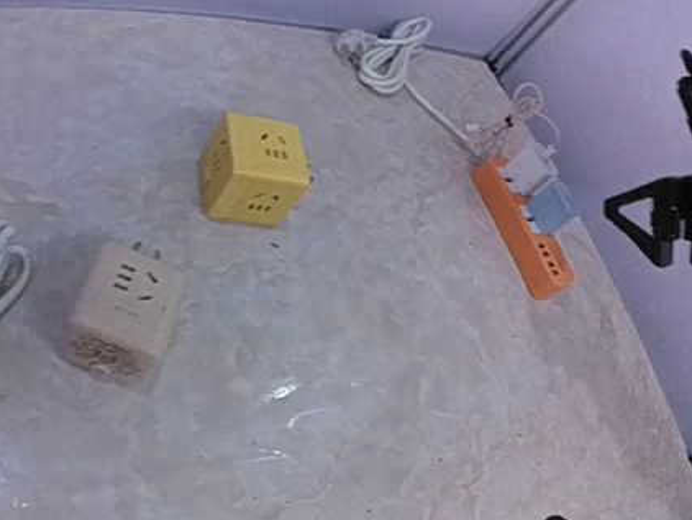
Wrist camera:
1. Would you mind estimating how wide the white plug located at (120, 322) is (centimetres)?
About 5 centimeters across.
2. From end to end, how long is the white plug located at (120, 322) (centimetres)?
I'd say 8 centimeters.
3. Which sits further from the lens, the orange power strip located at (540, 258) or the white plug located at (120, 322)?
It would be the orange power strip.
